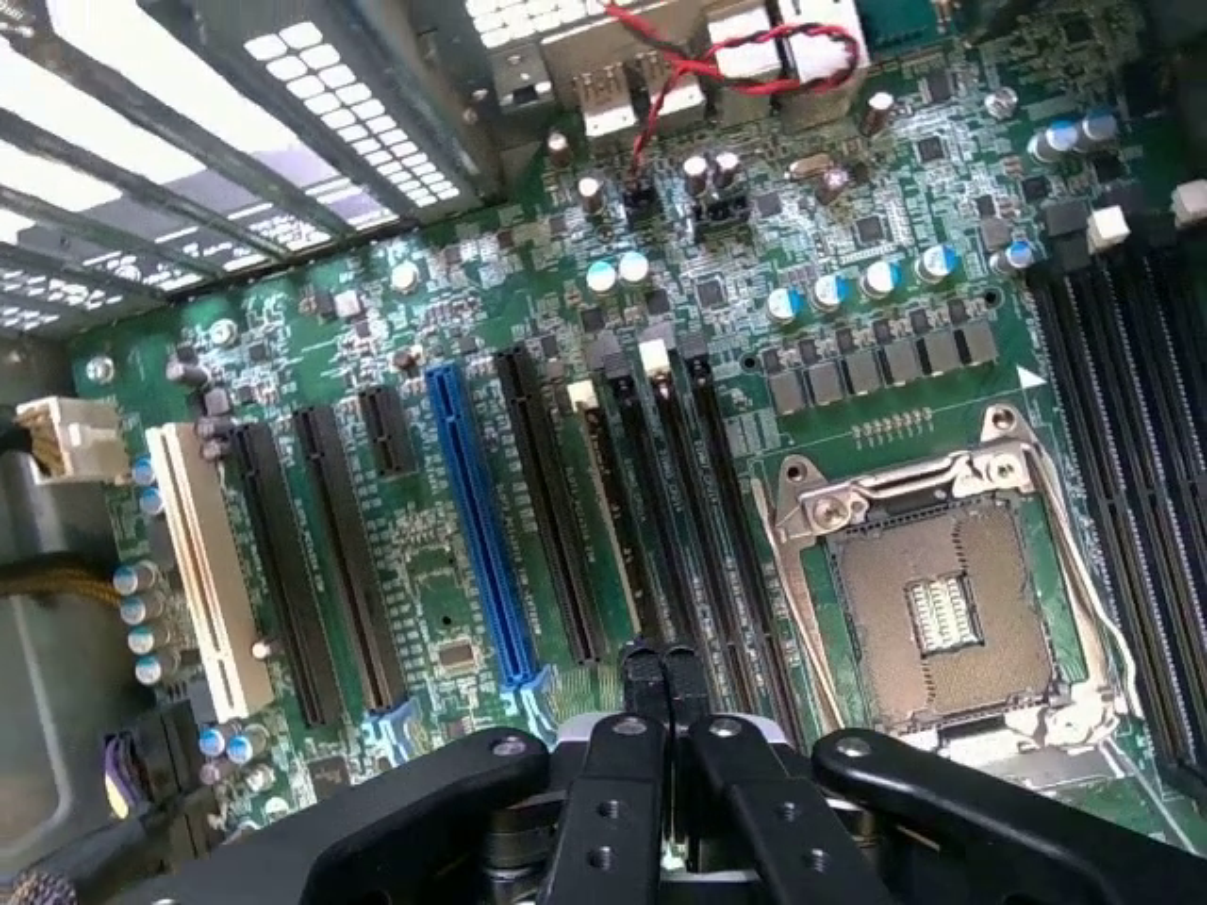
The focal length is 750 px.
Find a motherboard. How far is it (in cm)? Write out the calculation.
Position in the image: (727, 404)
Edges: (132, 457), (1082, 424)
Size in pixels = sqrt((1082 - 132)^2 + (457 - 424)^2) = 951 px
Real size: about 27.0 cm
Depth = focal length * real size / size in pixels = 750 * 27.0 / 951 = 21.3 cm
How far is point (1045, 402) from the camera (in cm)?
19.7
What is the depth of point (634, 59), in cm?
19.1
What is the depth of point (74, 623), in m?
0.211
